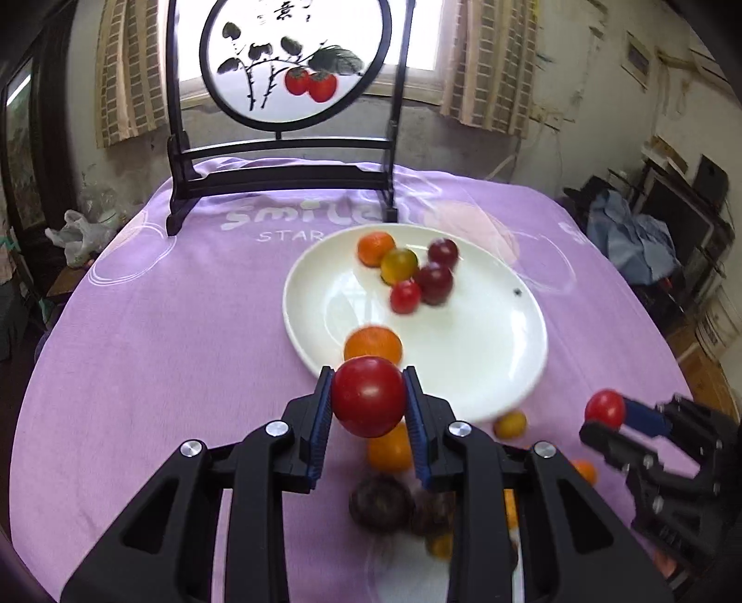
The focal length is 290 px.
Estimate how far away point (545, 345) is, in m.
0.222
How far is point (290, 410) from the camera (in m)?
0.090
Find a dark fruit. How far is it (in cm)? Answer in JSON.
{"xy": [434, 277], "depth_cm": 27.0}
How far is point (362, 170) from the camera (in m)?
0.411
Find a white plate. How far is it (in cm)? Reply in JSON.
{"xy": [477, 350], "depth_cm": 25.3}
